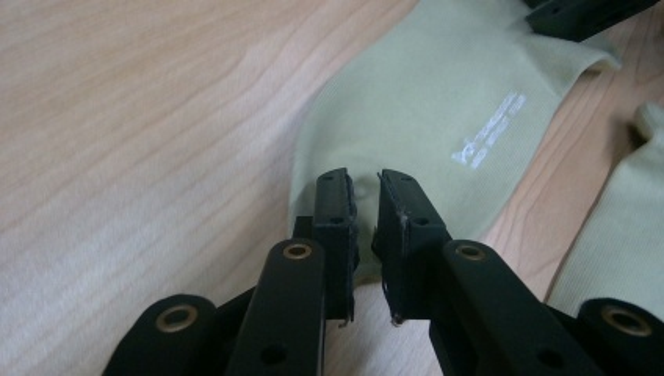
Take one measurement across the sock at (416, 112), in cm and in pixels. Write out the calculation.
Actual span: about 7.7 cm
Edges: (351, 61), (513, 189)
Span in the image = sqrt((513 - 351)^2 + (189 - 61)^2) = 206 px
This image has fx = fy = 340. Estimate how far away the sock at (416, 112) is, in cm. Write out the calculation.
Distance = focal length * actual span / span in the image = 340 * 7.7 / 206 = 12.7 cm
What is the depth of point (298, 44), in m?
0.138
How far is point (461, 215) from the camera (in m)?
0.107
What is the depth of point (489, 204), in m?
0.114
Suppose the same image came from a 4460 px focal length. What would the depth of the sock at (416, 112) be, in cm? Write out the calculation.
Distance = focal length * actual span / span in the image = 4460 * 7.7 / 206 = 166.7 cm
